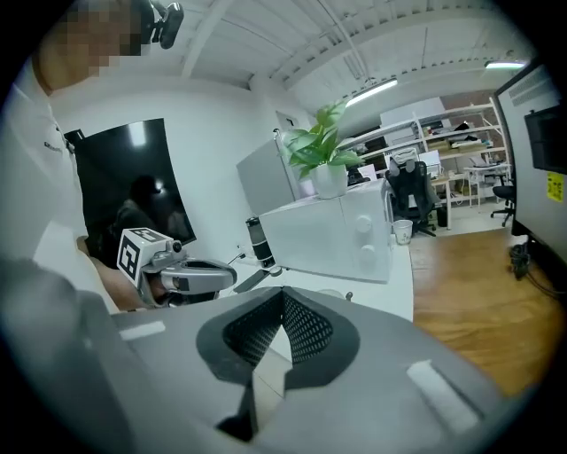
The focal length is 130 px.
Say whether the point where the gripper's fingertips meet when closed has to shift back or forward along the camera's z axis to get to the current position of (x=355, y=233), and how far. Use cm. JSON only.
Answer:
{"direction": "forward", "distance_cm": 20.5}

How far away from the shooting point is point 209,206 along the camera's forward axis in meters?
1.00

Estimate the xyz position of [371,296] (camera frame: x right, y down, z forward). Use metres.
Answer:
(0.225, 0.185, 0.284)

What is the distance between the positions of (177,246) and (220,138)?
1.29 meters

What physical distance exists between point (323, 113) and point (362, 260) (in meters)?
0.35

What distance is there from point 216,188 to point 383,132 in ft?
11.61

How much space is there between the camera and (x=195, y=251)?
0.90m

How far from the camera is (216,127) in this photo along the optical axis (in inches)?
41.24

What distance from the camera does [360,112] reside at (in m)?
2.62

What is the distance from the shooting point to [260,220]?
0.57m

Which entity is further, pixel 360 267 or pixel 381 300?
pixel 360 267

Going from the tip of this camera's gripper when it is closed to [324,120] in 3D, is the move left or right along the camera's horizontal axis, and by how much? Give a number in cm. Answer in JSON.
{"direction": "right", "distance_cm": 8.3}

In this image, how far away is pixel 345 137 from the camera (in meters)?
3.67

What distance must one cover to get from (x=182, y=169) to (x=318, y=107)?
3.34m

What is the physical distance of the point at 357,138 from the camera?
2.66 metres

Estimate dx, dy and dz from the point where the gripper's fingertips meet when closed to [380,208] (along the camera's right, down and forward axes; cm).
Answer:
(21.6, -8.7, 14.7)

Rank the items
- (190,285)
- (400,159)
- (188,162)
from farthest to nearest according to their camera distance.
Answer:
(400,159), (188,162), (190,285)

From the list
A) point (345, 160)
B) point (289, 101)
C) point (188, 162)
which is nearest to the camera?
point (345, 160)

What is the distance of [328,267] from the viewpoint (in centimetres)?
41.1

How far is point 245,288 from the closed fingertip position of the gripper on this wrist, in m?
0.48

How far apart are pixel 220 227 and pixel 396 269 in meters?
1.15

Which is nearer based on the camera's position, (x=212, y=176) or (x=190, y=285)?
(x=190, y=285)

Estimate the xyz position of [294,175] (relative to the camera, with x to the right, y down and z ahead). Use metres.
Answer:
(0.072, -0.340, 0.891)

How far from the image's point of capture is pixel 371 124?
3.04 meters

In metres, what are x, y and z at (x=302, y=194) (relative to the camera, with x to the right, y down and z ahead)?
(0.131, -0.211, 0.931)

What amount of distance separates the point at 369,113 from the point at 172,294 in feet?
15.29

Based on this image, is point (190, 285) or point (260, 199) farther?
point (260, 199)
